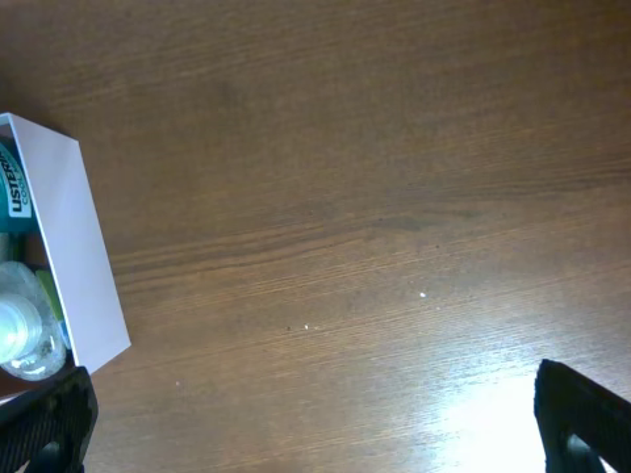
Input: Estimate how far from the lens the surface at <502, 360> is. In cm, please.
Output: 39.7 cm from the camera.
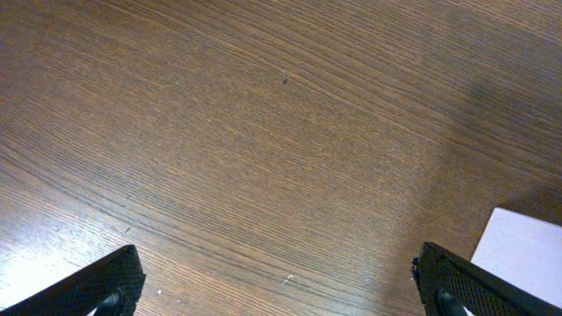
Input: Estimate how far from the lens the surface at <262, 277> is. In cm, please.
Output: 23.8 cm from the camera.
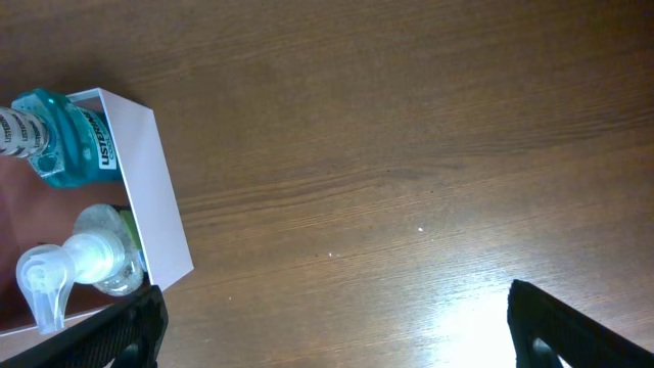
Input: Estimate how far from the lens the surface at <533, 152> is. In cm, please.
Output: 38.7 cm from the camera.
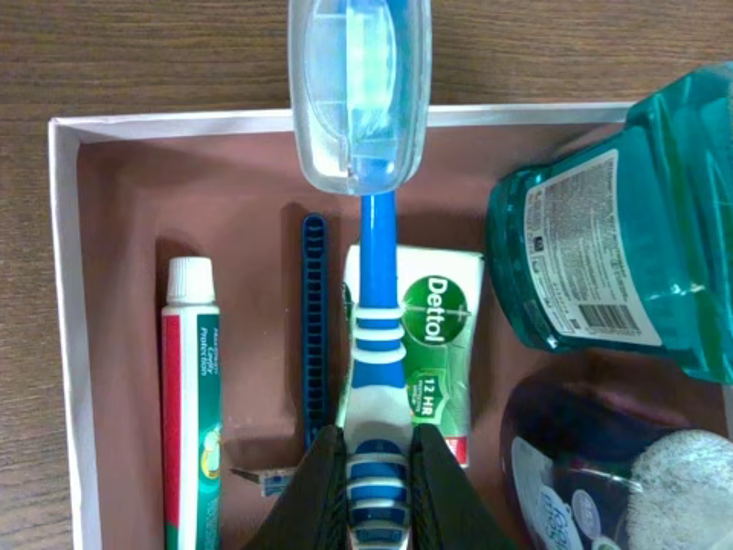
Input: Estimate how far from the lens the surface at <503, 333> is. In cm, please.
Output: 23.2 cm from the camera.
